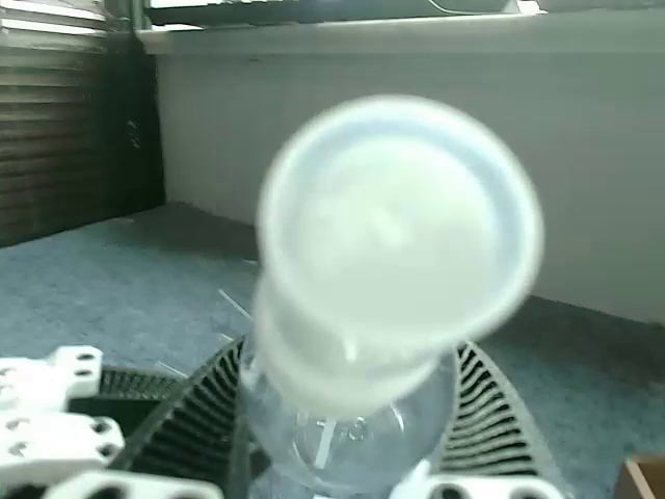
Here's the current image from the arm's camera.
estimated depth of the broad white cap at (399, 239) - 7.2 cm.
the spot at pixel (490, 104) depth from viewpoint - 43.8 cm.
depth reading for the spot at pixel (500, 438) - 8.8 cm.
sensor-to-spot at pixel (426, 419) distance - 10.0 cm.
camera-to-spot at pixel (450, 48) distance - 44.2 cm.
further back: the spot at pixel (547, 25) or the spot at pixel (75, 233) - The spot at pixel (75, 233).
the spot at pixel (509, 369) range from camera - 33.8 cm.
